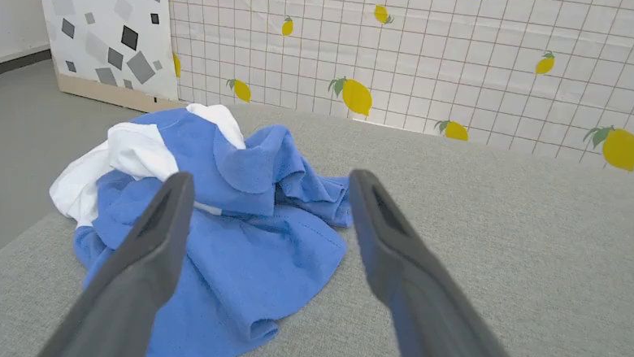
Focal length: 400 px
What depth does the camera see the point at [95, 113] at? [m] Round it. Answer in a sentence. The distance from the camera to the point at [95, 113] is 1.29 meters.
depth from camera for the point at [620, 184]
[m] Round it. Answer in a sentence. The distance from the camera to the point at [620, 184] is 0.46 meters.
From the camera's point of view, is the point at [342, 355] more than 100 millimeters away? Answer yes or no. yes
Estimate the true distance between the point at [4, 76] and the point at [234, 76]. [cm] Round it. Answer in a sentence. The distance of the point at [4, 76] from the point at [234, 76] is about 116 centimeters.
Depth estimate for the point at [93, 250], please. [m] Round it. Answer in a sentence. The camera is separated from the point at [93, 250] by 0.29 meters.
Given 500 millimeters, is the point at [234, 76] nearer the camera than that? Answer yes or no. no
